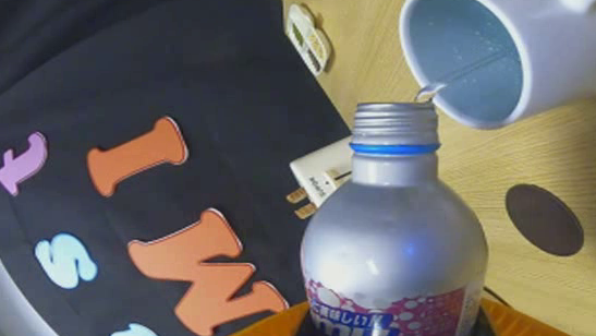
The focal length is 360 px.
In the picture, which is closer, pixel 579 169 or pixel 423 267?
pixel 423 267

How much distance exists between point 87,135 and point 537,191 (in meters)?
0.940

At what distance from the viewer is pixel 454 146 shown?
347 mm

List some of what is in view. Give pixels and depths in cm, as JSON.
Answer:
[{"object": "coaster", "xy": [545, 219], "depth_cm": 25.7}, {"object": "cup", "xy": [528, 43], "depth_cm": 9.1}, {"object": "bottle", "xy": [393, 272], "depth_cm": 8.7}]

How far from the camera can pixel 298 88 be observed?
0.815m

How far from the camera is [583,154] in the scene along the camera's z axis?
182 mm

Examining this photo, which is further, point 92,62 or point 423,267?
point 92,62

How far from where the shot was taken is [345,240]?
0.315ft

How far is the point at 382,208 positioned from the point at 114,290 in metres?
0.933

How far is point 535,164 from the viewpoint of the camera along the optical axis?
23.7 centimetres

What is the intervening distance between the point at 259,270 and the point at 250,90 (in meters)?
0.474

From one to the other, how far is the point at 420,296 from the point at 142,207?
828mm

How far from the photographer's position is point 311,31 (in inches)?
20.91

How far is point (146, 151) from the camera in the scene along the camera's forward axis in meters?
0.806

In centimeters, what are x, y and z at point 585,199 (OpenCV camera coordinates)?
(20.6, 2.5, 19.7)

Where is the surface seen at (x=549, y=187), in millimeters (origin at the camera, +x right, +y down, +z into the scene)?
(197, 16, 232)

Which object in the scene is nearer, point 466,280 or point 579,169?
point 466,280

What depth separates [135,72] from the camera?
31.84 inches
